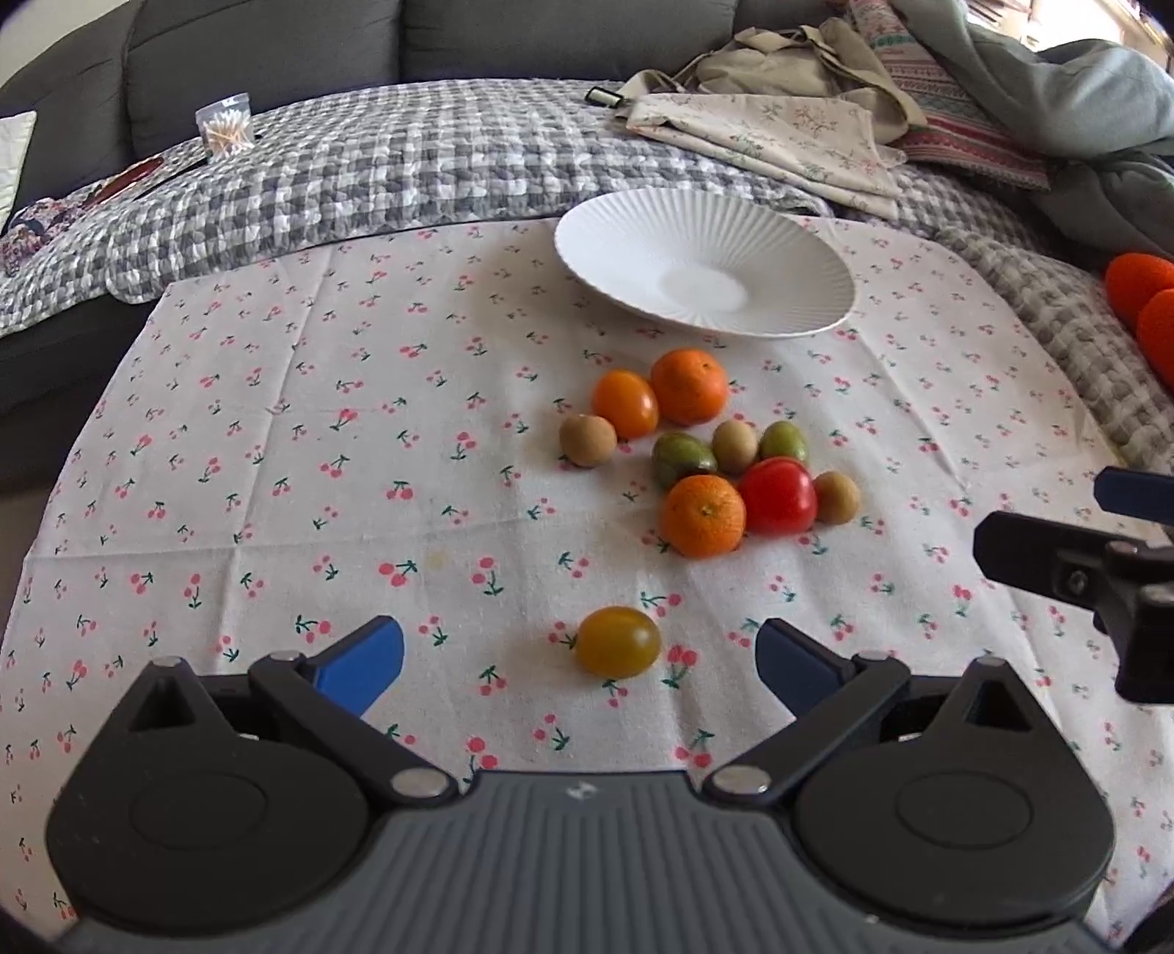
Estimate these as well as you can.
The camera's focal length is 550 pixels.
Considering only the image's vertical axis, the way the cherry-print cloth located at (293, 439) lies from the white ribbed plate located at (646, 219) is down.
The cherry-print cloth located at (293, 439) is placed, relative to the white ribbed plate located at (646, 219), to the left in this shot.
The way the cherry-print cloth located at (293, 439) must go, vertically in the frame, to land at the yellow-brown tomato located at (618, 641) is down.
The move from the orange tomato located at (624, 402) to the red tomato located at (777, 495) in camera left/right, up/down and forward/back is 2.6 inches to the right, 1.9 inches down and 1.5 inches back.
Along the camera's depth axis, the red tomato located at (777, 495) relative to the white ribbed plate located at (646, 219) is closer.
